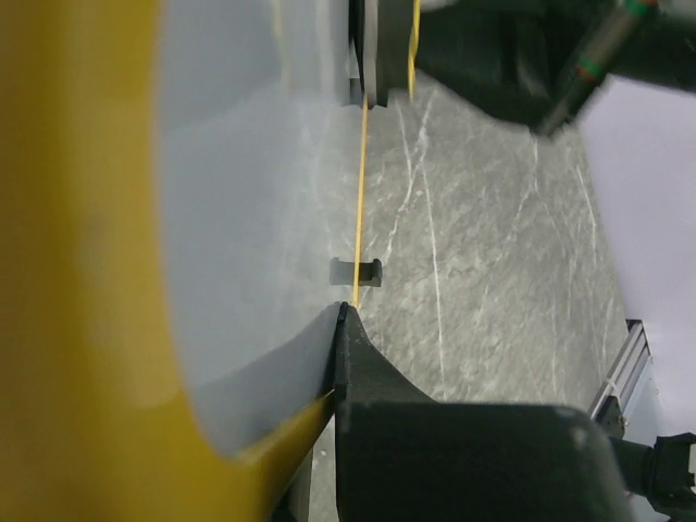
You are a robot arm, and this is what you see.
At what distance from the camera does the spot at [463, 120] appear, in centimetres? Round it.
Looks like 44 cm.

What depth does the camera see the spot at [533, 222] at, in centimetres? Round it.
The depth is 52 cm.

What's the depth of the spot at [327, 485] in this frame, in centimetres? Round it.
It's about 6 cm away.

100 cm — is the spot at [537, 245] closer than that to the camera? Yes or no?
yes

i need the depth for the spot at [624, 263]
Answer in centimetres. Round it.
Around 72 cm.

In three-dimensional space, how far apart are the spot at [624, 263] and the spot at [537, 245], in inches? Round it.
Looks like 12 in.

